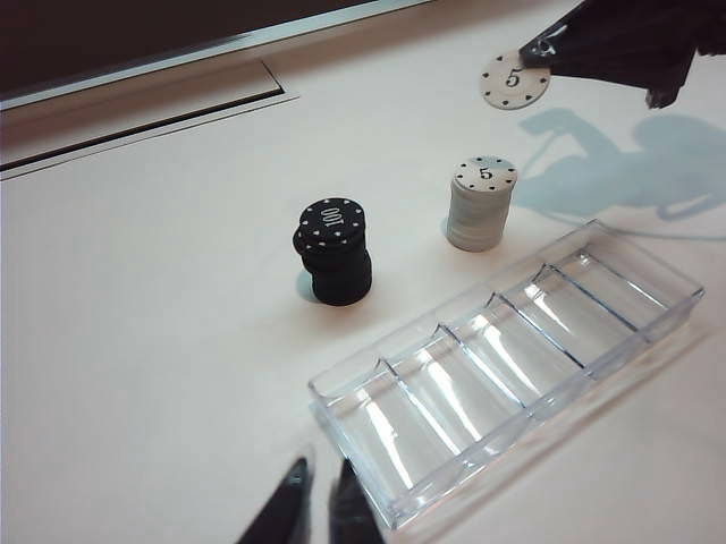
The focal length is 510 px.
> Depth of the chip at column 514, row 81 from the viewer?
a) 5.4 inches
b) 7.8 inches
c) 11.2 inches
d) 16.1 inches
c) 11.2 inches
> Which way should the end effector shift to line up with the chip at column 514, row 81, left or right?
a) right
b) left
a) right
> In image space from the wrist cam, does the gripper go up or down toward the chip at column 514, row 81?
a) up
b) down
a) up
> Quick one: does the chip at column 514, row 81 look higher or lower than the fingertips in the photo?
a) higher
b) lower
a) higher
